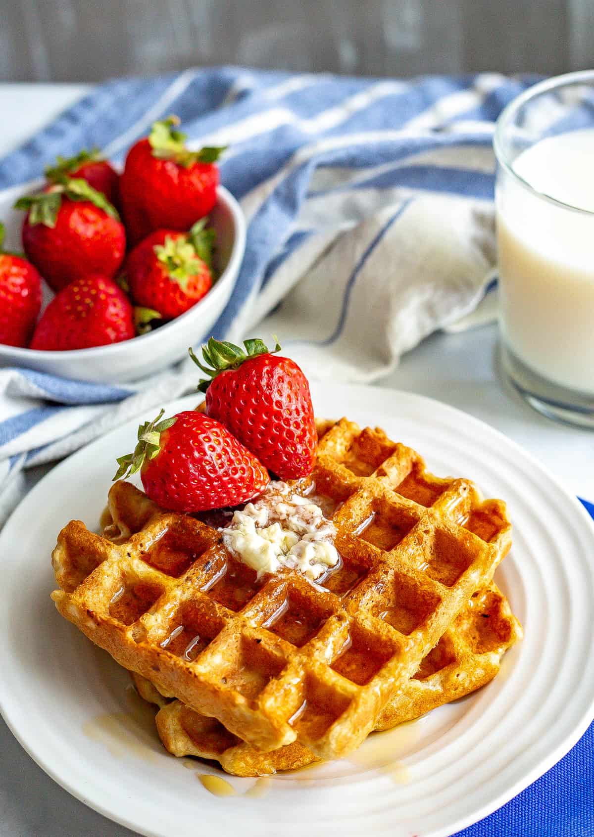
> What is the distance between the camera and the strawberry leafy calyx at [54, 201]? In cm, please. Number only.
54.6
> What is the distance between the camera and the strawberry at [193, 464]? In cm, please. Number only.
43.3
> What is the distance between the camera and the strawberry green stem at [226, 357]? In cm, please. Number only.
45.4
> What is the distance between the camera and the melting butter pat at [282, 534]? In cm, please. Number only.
44.1
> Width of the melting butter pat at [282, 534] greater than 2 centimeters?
Yes
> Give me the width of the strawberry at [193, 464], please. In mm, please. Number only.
29
